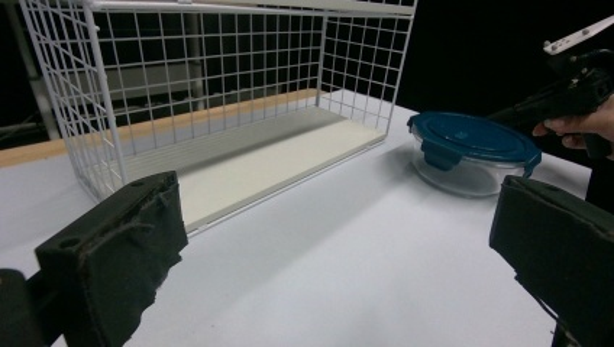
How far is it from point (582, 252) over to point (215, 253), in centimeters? About 25.5 centimeters, straight-line.
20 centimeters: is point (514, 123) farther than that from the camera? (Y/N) Y.
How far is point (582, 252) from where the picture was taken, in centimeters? 6.4 centimeters, roughly.
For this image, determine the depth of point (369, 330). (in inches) Approximately 8.8 inches.
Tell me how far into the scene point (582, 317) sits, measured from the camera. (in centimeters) Depth: 6.4 centimeters.
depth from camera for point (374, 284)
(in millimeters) It's 260 millimeters away.
